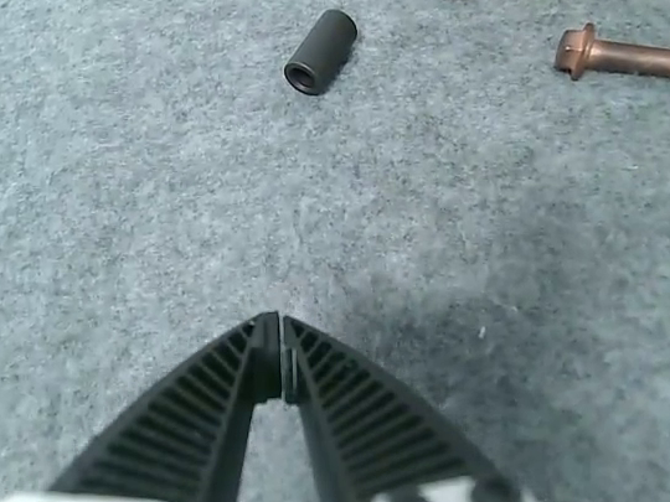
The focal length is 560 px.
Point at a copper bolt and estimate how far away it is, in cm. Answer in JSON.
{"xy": [633, 57], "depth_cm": 17.1}
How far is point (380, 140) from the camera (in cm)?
17.6
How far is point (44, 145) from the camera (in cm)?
19.6
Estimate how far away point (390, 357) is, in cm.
14.7
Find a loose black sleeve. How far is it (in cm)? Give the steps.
Location: (319, 53)
Edge pixels: (297, 89), (349, 17)
Apparent size = sqrt((349 - 297)^2 + (89 - 17)^2) = 89 px
Physical size ≈ 3.0 cm
Distance = focal length * physical size / apparent size = 560 * 3.0 / 89 = 18.9 cm
